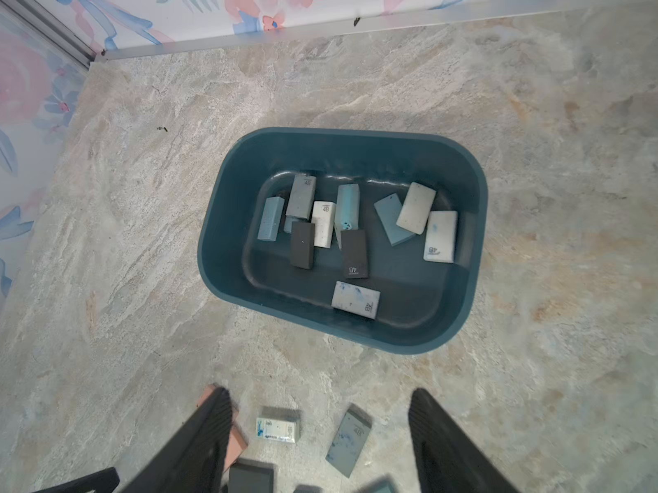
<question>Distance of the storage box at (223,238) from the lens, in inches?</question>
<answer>Roughly 11.4 inches from the viewpoint.</answer>
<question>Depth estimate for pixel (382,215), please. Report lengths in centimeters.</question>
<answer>The depth is 27.7 centimeters.</answer>
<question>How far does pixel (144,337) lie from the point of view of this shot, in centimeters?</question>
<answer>Estimated at 34.3 centimeters.</answer>
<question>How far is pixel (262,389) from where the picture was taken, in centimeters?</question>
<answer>Around 28.8 centimeters.</answer>
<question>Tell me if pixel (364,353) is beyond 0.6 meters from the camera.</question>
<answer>No.</answer>
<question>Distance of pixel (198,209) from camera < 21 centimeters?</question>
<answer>No.</answer>
